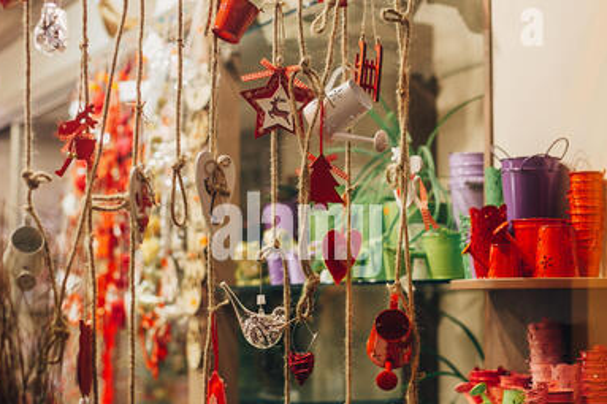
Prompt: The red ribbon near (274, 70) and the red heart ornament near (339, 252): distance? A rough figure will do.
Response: 0.2 meters

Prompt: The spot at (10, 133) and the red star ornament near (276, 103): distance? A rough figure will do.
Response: 0.3 meters

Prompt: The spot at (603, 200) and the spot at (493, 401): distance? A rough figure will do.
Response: 0.3 meters

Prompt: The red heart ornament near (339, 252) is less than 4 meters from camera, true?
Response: yes

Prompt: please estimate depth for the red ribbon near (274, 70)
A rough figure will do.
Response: 1.5 meters

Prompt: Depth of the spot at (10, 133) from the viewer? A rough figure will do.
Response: 1.6 meters

